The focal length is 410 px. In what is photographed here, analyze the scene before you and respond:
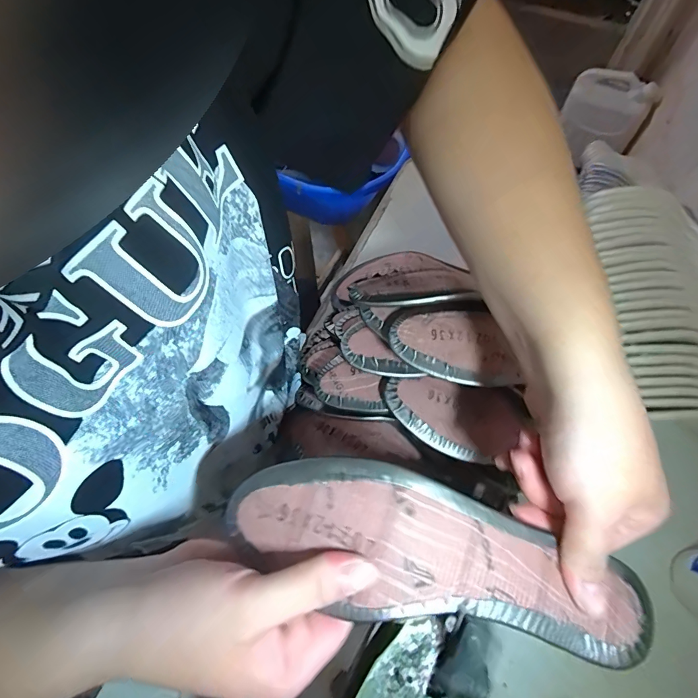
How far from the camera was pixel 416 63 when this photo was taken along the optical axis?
0.226 meters

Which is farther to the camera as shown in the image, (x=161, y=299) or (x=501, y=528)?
(x=501, y=528)

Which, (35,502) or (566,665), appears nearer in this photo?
(35,502)

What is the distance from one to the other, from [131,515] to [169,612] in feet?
0.250

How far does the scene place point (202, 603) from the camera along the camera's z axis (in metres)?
0.179

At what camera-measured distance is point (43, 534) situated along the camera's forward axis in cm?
19.5

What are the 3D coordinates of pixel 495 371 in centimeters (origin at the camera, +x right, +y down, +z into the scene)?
(11.3, 1.7, 31.1)

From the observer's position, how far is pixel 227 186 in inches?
8.90

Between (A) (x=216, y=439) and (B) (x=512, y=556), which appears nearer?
(B) (x=512, y=556)

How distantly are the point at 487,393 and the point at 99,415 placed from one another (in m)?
0.284

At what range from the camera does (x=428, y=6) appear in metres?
0.217

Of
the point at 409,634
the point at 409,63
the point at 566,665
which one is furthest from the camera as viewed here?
the point at 566,665

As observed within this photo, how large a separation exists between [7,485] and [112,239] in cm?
10.7

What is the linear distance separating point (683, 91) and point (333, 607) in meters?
1.665

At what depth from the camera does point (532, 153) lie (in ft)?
0.740

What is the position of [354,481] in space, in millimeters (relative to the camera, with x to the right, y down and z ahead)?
(3, 71, 215)

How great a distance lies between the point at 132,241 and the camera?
0.569 feet

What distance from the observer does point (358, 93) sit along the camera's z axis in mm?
247

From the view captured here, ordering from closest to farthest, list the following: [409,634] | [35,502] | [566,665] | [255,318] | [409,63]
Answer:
[35,502], [409,634], [409,63], [255,318], [566,665]

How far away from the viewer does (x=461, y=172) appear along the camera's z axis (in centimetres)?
23.4

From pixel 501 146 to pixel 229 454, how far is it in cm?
28.8

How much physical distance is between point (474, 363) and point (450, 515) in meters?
0.134

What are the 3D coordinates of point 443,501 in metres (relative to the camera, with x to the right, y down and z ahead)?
(0.049, 0.079, 0.211)
